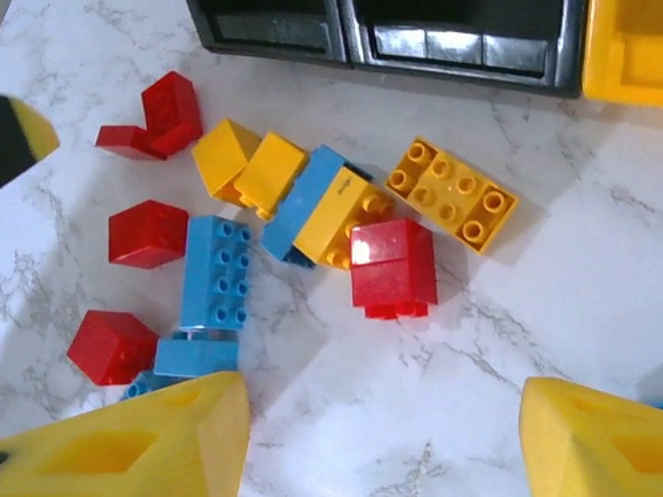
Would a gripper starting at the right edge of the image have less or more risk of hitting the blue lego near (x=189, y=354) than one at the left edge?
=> less
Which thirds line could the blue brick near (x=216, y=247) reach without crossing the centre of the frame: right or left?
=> left
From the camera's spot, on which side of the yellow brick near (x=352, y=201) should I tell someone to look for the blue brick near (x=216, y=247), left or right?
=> left
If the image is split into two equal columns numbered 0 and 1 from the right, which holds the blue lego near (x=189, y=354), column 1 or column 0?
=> column 1
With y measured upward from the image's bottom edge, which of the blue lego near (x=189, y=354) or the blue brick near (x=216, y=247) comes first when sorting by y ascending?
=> the blue lego
